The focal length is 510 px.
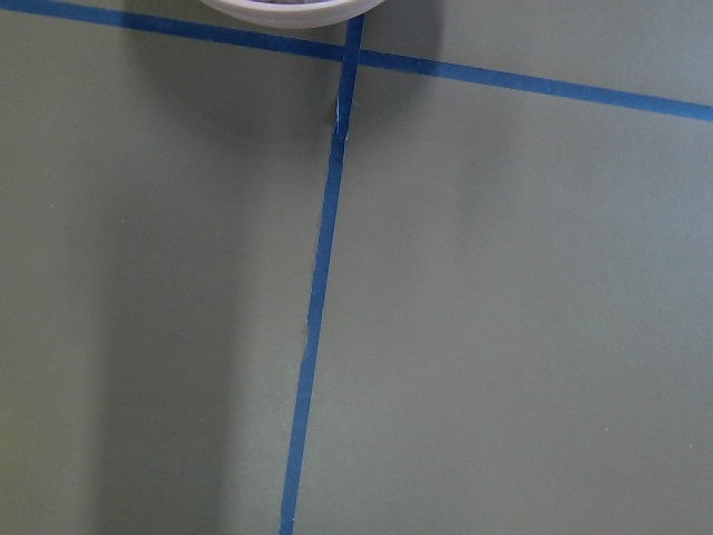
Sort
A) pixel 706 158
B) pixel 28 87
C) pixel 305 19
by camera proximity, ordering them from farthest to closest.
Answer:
pixel 706 158
pixel 28 87
pixel 305 19

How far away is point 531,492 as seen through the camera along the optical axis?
369 millimetres

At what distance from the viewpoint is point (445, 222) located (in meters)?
0.351

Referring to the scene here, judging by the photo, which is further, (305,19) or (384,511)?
(384,511)

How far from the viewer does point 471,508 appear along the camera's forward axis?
36.7cm

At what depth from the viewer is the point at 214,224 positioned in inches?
13.46

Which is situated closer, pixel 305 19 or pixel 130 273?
pixel 305 19

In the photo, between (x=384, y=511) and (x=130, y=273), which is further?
(x=384, y=511)

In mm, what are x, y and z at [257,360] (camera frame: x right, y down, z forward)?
(-67, 65, 351)

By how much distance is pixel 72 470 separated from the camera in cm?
34.8

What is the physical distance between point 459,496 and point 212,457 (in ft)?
0.578

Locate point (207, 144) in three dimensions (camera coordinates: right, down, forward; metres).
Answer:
(-0.098, -0.080, 0.338)

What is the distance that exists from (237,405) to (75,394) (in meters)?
0.108

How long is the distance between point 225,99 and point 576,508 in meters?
0.378

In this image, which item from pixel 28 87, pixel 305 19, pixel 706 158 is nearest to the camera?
pixel 305 19

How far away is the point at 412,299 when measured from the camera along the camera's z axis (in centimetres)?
35.4

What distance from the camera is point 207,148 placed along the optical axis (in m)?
0.338

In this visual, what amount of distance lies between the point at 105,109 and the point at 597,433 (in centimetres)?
40.4

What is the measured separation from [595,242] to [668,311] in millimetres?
75

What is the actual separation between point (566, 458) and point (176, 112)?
14.20 inches

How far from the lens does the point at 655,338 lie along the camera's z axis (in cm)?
36.7

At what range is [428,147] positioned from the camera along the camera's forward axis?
1.138 ft

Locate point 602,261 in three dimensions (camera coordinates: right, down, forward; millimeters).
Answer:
(172, -3, 360)
